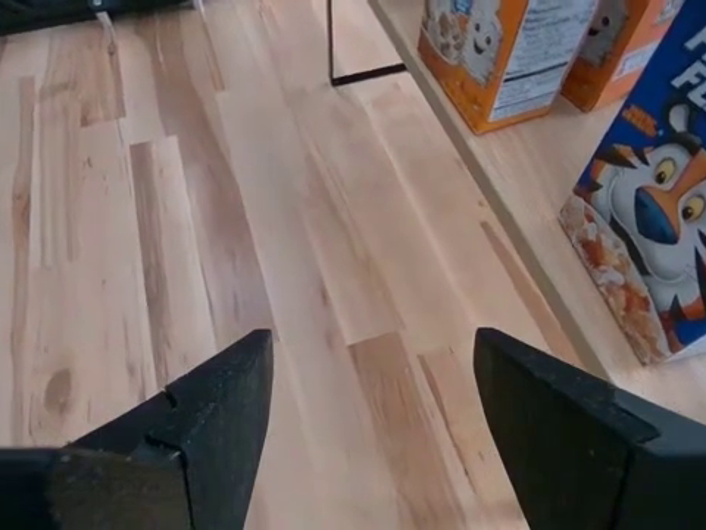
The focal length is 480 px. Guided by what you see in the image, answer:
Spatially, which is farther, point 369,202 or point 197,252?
point 369,202

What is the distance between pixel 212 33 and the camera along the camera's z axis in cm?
52.6

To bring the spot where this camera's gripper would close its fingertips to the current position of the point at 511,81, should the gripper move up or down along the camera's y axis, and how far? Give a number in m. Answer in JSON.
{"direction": "up", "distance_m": 0.099}

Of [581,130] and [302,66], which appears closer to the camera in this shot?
[581,130]

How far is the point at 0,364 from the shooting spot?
0.324m

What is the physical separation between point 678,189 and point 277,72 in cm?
42.6

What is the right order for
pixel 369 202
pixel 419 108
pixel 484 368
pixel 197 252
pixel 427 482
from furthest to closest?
pixel 419 108 → pixel 369 202 → pixel 197 252 → pixel 427 482 → pixel 484 368

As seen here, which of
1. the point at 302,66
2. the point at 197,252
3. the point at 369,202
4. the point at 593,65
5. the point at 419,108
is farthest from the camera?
the point at 302,66

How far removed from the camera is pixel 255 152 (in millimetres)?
433

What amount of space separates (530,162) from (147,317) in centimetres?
27.6

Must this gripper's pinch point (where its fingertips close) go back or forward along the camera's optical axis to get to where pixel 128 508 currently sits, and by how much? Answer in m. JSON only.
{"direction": "back", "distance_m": 0.063}

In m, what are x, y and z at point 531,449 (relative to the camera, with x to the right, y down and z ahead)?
(0.030, 0.031, 0.082)

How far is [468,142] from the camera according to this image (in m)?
0.238

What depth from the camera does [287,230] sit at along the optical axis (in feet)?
1.273

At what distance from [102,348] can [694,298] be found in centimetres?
34.1

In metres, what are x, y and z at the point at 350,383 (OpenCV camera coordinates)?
(-0.002, 0.080, 0.323)

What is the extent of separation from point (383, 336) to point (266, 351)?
0.250 meters

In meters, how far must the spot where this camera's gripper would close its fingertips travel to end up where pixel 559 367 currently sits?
0.039

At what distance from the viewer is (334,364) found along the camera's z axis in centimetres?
33.0

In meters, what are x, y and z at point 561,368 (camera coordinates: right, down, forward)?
(0.036, 0.018, 0.084)

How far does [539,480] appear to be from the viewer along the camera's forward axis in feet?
0.265

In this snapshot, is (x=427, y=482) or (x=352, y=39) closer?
(x=427, y=482)

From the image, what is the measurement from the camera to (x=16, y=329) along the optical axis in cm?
33.8

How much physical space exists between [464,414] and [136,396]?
21.9 centimetres

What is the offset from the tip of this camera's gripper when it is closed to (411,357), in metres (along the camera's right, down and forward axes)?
(0.034, 0.045, 0.225)

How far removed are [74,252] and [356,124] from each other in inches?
10.64

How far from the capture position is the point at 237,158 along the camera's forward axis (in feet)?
1.404
